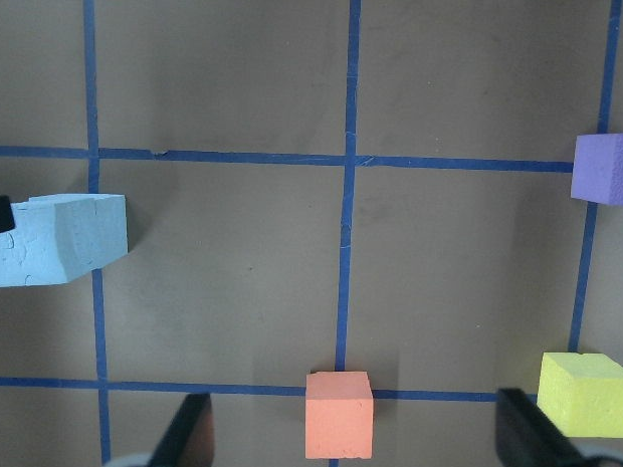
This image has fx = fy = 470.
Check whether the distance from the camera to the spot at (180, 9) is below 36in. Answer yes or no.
Yes

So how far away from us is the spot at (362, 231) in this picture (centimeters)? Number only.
45.3

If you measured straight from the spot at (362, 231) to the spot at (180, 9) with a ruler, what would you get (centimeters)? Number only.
26.3

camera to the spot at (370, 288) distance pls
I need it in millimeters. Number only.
463

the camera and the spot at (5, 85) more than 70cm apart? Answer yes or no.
No

